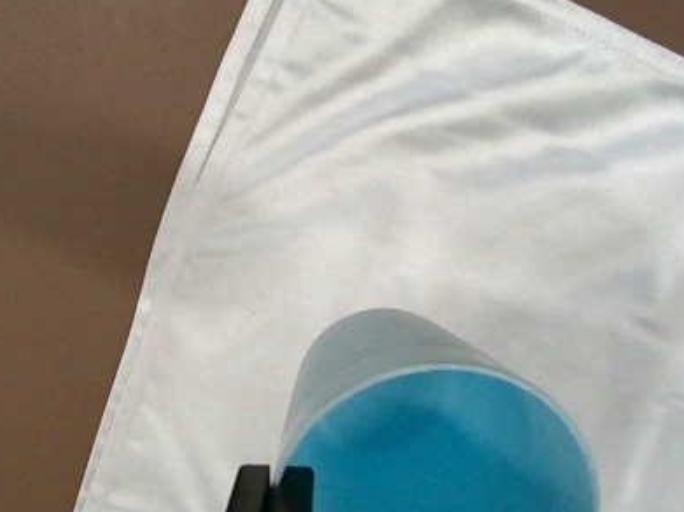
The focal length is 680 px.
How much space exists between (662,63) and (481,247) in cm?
11.9

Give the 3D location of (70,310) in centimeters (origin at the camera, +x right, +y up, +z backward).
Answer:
(-14.4, -2.9, -35.4)

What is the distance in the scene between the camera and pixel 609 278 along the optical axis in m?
0.35

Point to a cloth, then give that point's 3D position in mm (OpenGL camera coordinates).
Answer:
[487, 158], at (70, 48, -334)

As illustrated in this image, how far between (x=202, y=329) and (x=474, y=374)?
17.6 centimetres

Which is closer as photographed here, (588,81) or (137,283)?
(588,81)

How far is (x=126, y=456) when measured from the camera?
37.3cm

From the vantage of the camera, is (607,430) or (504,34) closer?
(504,34)

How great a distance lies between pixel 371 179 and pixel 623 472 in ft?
0.71

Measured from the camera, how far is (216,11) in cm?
31.9

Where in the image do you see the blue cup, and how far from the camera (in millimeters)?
(443,455), 228 millimeters

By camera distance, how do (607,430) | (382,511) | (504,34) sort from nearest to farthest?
(382,511), (504,34), (607,430)

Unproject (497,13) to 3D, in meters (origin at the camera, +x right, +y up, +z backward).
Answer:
(0.071, 0.112, -0.316)

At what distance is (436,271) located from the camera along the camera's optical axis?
13.73 inches

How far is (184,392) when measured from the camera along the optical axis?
36.4 centimetres

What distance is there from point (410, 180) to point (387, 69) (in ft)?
0.18

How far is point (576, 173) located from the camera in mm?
336

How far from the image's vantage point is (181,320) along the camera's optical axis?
35.4 centimetres

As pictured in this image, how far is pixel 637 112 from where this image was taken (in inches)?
12.92
